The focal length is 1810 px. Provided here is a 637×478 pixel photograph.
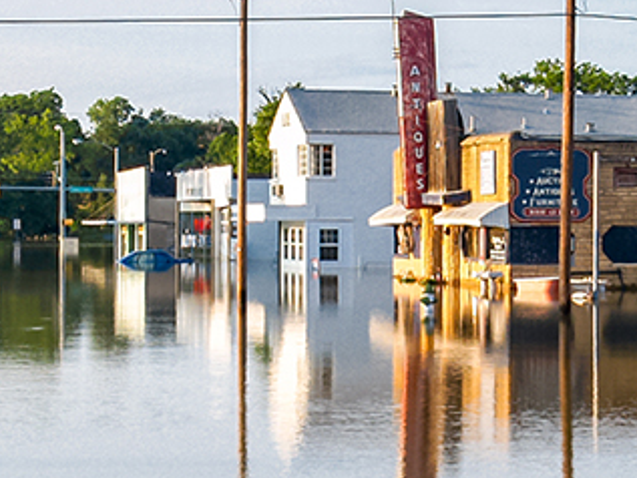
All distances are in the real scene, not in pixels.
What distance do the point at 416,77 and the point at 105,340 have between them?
31.2 metres

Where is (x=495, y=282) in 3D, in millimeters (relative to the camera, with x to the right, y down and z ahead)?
(4834, 1203, 50444)

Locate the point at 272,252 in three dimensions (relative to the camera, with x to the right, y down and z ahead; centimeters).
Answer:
(-197, 56, 7661)

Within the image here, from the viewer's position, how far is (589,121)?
70.7 meters

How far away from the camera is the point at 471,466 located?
1409cm

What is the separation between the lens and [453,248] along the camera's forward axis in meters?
57.2

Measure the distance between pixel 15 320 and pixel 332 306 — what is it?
9.51 metres

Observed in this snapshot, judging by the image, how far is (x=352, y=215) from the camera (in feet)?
239

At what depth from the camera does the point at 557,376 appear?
22.4m

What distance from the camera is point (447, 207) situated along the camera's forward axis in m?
57.3

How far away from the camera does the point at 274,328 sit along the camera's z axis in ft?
108

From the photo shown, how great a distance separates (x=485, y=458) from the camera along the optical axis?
1458cm

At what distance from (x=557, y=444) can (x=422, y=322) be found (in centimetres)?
1947

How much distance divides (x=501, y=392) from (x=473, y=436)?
4268 millimetres

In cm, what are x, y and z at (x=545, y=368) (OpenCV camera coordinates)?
(291, 168, 2363)

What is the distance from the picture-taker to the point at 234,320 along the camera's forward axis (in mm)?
35441

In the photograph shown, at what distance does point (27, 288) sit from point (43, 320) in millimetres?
17300
